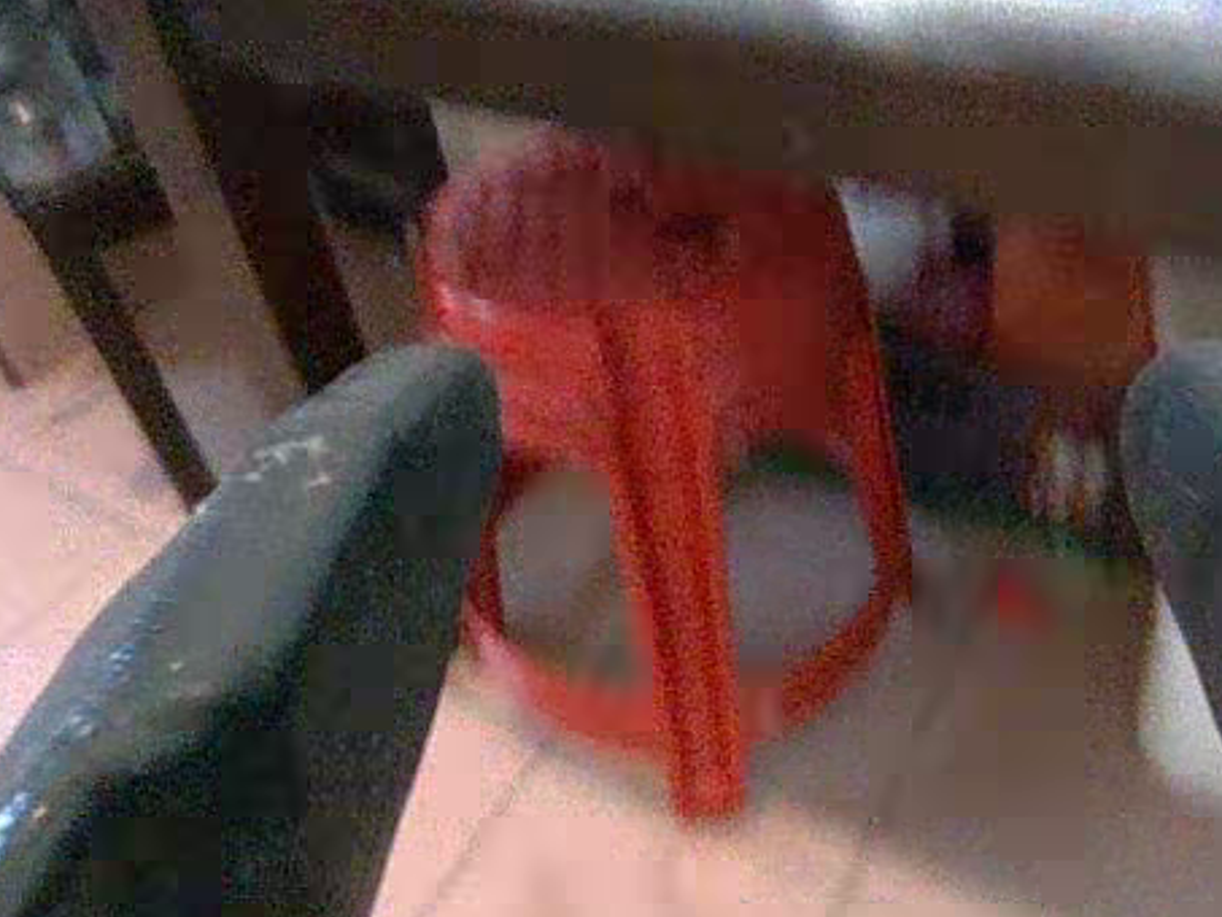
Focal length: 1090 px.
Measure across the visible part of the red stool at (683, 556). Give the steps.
True span ≈ 49.8 cm
Edge pixels: (632, 169), (717, 814)
Span in the image = √((717 − 632)² + (814 − 169)²) = 651 px
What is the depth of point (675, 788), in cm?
83.9
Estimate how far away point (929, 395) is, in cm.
96.9
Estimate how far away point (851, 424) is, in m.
0.811
